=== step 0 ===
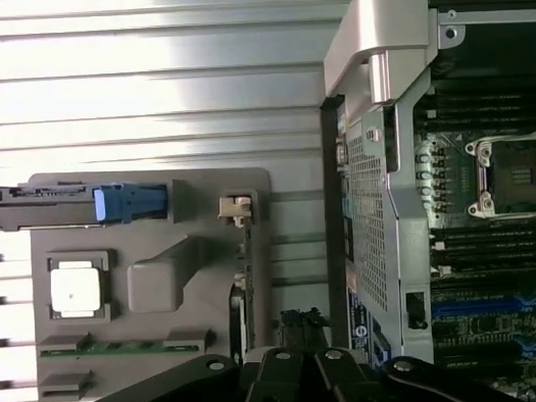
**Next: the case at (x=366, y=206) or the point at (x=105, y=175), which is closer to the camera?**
The case at (x=366, y=206) is closest.

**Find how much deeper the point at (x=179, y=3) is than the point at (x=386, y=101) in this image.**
About 16.0 centimeters.

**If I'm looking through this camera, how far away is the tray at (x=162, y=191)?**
32.3 centimeters, roughly.

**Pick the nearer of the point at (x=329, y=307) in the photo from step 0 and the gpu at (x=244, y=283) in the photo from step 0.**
The gpu at (x=244, y=283) in the photo from step 0 is nearer.

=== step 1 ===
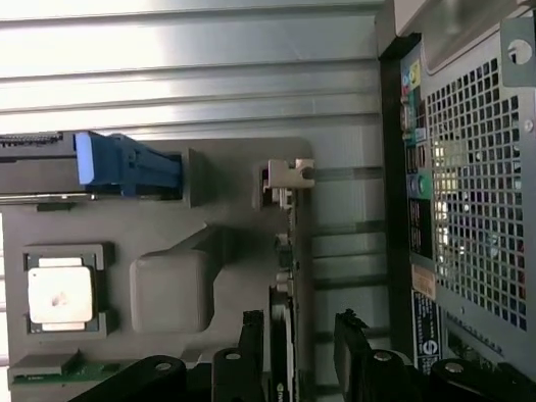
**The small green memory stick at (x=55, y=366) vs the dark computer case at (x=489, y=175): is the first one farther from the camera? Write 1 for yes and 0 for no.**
1

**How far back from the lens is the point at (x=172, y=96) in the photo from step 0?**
37.5 centimeters.

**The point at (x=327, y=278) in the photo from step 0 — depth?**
Roughly 37.8 centimeters from the viewpoint.

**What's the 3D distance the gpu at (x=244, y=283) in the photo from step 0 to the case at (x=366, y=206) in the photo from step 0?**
Roughly 10.3 centimeters in a straight line.

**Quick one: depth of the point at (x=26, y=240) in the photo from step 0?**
The camera is 38.1 centimeters from the point at (x=26, y=240) in the photo from step 0.

